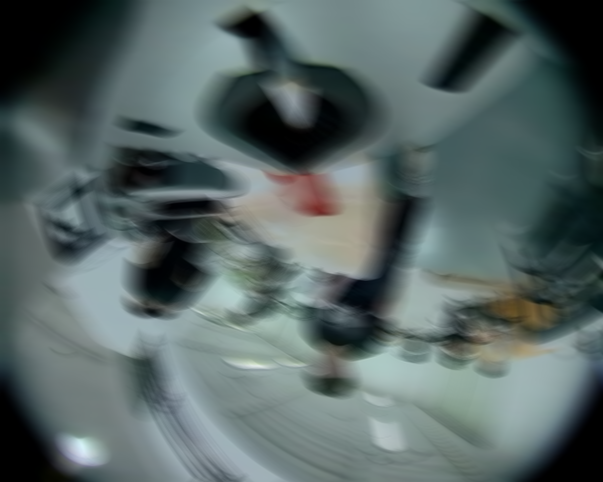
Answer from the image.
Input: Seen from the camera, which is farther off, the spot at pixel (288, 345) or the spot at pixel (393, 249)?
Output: spot at pixel (288, 345)
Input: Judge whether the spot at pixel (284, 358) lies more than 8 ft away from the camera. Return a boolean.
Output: True
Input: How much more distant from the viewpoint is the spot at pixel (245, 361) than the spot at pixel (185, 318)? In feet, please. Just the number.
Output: 4.8
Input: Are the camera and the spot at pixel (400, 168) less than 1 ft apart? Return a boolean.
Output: False
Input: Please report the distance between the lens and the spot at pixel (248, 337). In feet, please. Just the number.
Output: 16.0
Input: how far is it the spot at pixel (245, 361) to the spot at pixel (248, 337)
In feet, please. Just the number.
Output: 5.0
